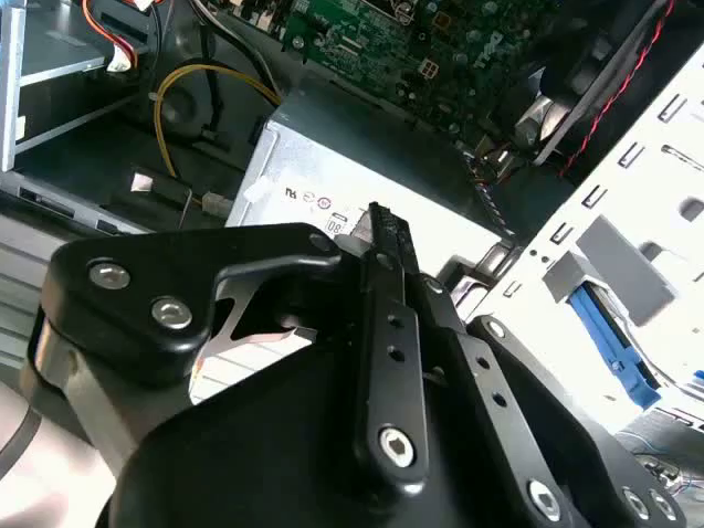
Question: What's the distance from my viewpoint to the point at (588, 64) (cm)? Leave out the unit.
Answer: 20.2

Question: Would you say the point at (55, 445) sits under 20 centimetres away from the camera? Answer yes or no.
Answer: No.

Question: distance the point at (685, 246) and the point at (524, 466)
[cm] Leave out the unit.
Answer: 42.4

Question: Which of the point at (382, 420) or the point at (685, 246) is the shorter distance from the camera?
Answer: point at (382, 420)

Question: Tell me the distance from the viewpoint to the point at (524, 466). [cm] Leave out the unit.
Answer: 6.7

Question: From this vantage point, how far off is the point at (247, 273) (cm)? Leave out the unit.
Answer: 9.2

